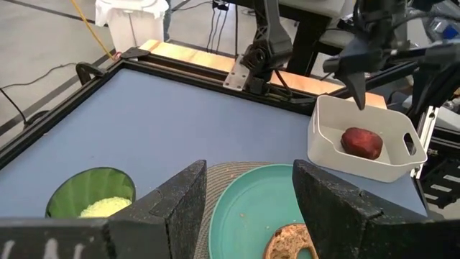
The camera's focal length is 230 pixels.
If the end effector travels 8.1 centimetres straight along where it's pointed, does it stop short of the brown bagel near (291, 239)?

Yes.

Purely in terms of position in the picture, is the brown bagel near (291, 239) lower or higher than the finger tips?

Lower.

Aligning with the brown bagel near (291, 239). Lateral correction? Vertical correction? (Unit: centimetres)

Right 7.3 centimetres, down 19.9 centimetres.

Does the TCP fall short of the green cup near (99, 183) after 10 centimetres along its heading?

Yes.

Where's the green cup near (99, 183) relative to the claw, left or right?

Left.

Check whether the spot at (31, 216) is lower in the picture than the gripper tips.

Yes.

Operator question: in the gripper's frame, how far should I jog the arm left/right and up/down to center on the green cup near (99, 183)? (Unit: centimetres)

Left 17.9 centimetres, down 10.7 centimetres.

